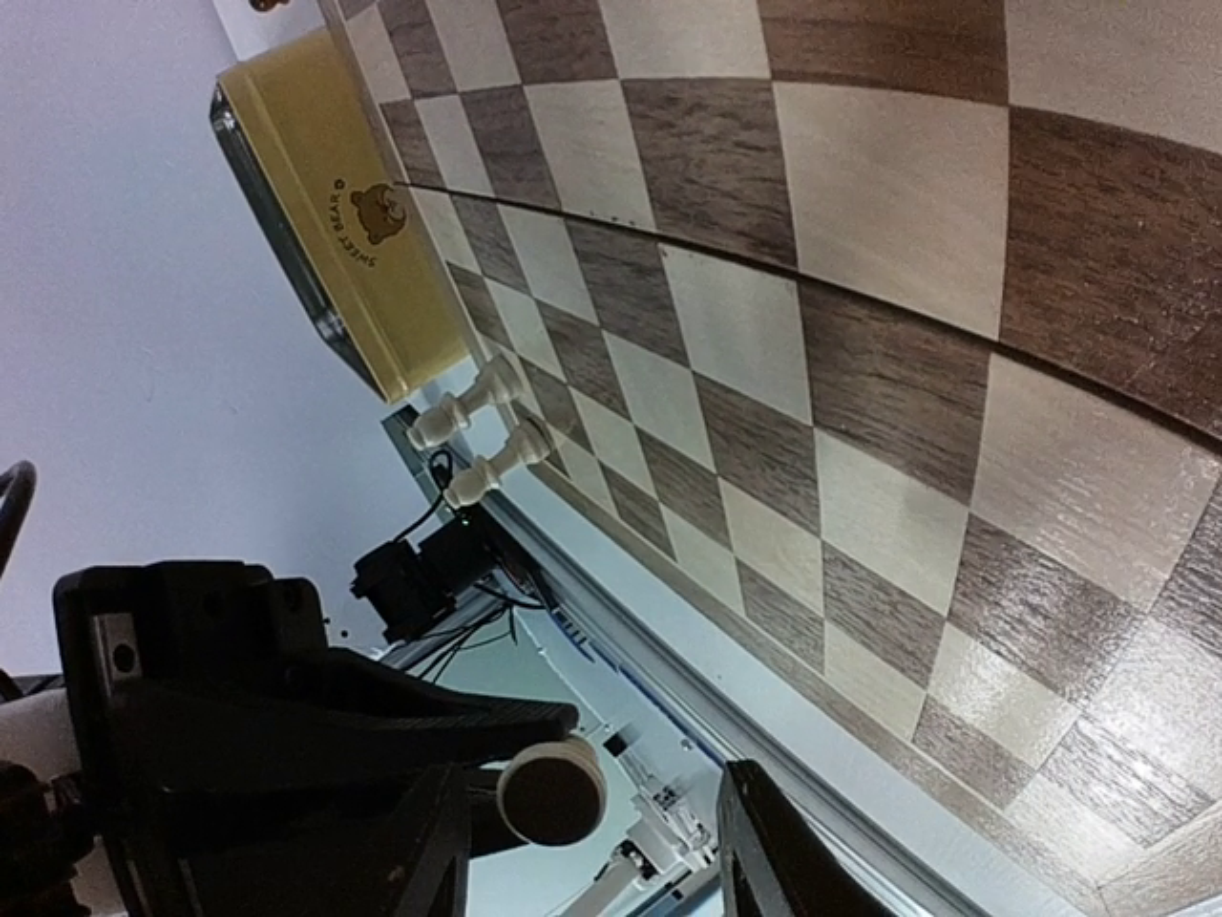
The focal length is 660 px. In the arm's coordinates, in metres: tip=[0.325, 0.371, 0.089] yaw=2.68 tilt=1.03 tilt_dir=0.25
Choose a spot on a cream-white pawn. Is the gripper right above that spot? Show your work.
Cream-white pawn: at (499, 383)
Spot straight below the gripper: (867, 549)
Offset right in the image ≈ -0.124 m
Offset up in the image ≈ -0.075 m, after correcting for the viewing angle (in raw pixels, the point is above the landing spot)
Image right, in the arm's axes = (cos(yaw), sin(yaw)) = (cos(2.68), sin(2.68)) = (-0.895, 0.445)
Image up, in the arm's axes = (-sin(yaw), cos(yaw)) = (-0.445, -0.895)
Move = offset right × image right + offset up × image up = -0.124 × (-0.895, 0.445) + (-0.075) × (-0.445, -0.895) = (0.144, 0.012) m
Goal = tip + move = (0.325, 0.371) + (0.144, 0.012) = (0.469, 0.383) m
Distance to move = √(0.144² + 0.012²) = 0.144 m
Lined up (within 0.02 m)? 0.144 ≥ 0.02, so no
